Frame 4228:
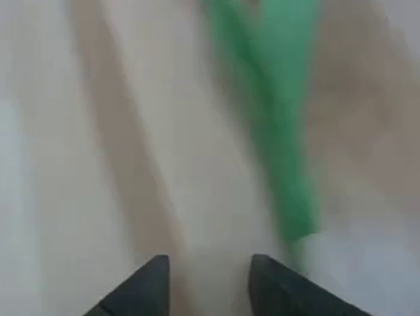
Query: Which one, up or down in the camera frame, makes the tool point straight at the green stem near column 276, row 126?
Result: Up.
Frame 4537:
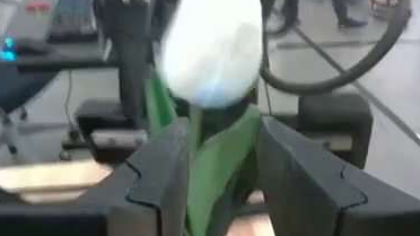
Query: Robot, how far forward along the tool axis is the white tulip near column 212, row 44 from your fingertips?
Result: About 3.1 cm.
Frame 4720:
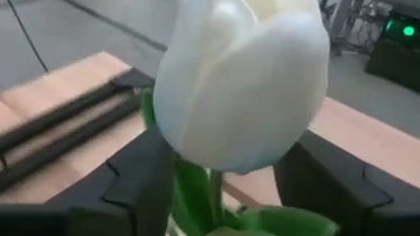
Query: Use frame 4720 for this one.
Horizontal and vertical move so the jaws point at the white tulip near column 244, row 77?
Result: Right by 0.0 cm / up by 2.9 cm.
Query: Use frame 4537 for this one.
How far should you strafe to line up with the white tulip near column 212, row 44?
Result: Left by 0.2 cm.
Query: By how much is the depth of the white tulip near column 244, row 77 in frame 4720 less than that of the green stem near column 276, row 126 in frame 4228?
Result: 5.4 cm.
